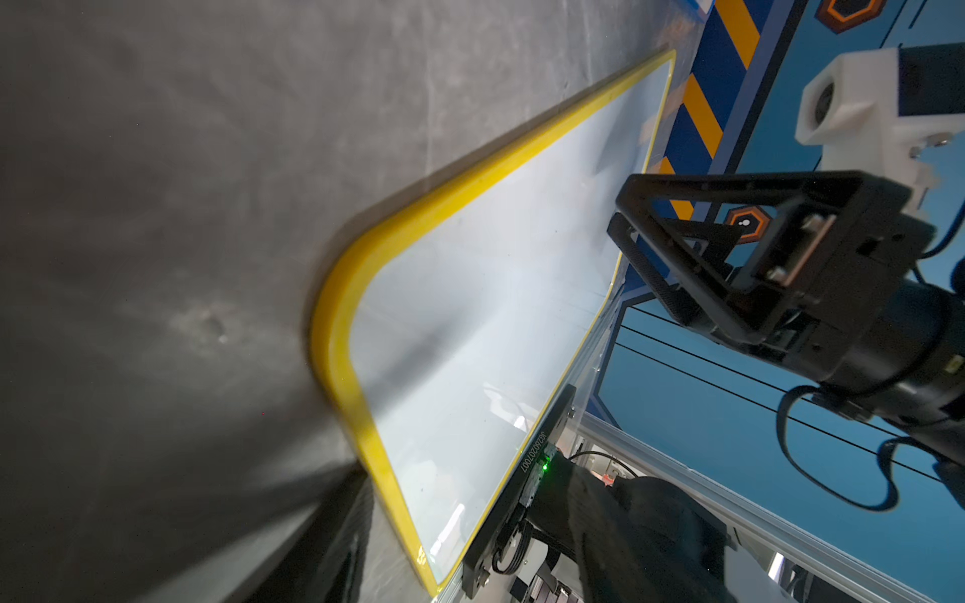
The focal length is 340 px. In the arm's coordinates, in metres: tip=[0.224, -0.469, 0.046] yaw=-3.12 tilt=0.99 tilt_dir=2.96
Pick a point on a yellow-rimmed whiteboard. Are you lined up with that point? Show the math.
Yellow-rimmed whiteboard: pixel (464, 296)
Spot straight below the gripper: (409, 441)
Gap right in the image ≈ 0.029 m
Gap up in the image ≈ 0.035 m
Image right, in the arm's axes = (cos(yaw), sin(yaw)) = (cos(-3.12), sin(-3.12)) = (-1.000, -0.022)
Image up, in the arm's axes = (-sin(yaw), cos(yaw)) = (0.022, -1.000)
Move = gap right · image right + gap up · image up = 0.029 · (-1.000, -0.022) + 0.035 · (0.022, -1.000) = (-0.028, -0.036) m
Goal = tip + move = (0.224, -0.469) + (-0.028, -0.036) = (0.196, -0.505) m
Length of the move = √((-0.028)² + (-0.036)²) = 0.046 m
Lined up (within 0.02 m)? 0.046 ≥ 0.02, so no
